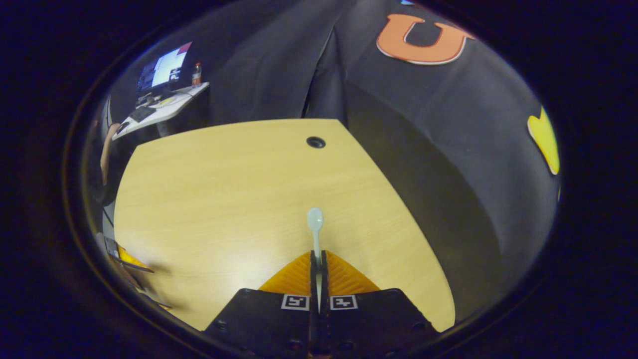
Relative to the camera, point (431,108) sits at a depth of 23.7 cm.
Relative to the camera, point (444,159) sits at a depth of 23.7 cm.
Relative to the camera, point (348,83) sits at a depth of 47.2 cm.
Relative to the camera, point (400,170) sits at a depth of 34.6 cm.
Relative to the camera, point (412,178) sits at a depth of 31.7 cm.
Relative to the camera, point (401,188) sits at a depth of 34.8 cm.
